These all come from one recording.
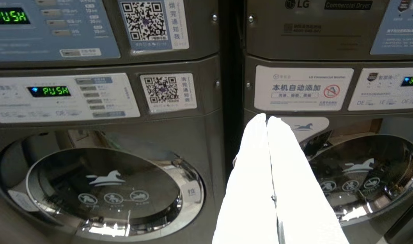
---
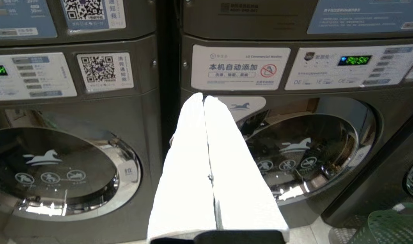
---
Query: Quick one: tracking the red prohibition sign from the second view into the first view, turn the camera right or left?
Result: right
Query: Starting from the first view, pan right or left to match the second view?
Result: right
